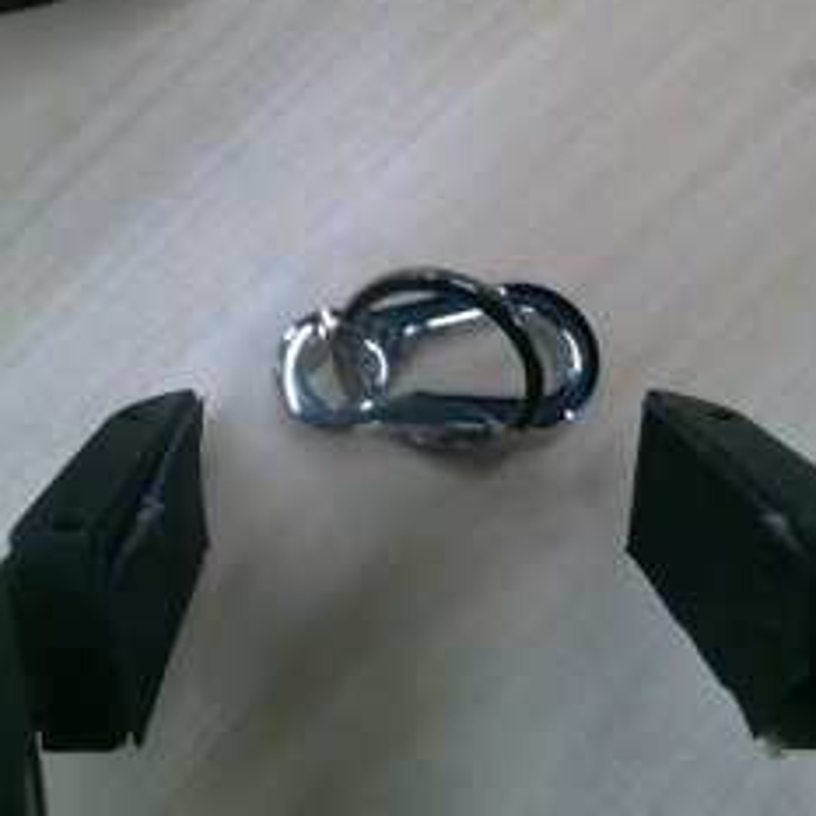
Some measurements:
At its longest, the small metal clip measures roughly 0.047 m.
The small metal clip is approximately 0.025 m in width.
